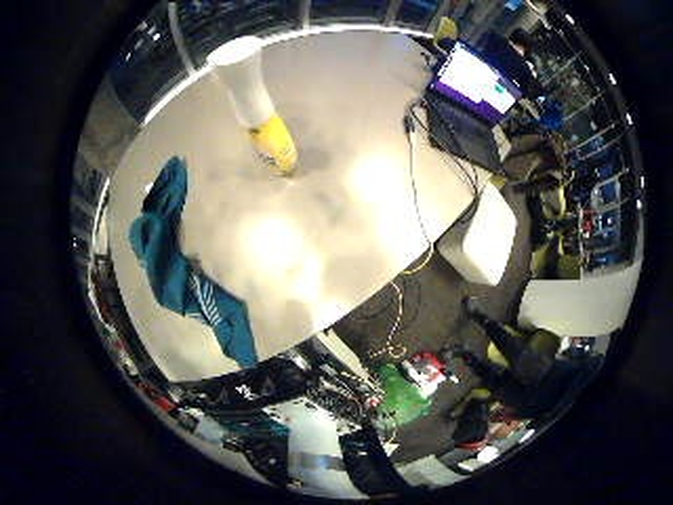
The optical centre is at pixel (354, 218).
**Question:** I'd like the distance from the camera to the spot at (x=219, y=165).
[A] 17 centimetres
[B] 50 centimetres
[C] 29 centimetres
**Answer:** [C]

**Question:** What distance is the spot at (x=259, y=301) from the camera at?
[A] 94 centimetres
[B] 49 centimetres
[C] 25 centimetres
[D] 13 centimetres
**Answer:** [C]

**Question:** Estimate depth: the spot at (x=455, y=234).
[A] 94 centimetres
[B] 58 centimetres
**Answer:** [A]

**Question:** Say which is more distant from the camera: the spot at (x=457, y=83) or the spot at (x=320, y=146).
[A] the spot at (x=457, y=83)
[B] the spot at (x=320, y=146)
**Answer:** [A]

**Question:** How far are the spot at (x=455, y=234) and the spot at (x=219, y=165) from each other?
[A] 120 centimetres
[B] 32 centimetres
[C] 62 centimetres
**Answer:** [A]

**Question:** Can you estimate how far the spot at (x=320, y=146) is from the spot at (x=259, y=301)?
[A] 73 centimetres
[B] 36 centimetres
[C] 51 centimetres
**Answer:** [B]

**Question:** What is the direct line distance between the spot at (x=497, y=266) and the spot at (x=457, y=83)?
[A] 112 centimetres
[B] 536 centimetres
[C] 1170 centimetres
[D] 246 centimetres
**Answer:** [A]

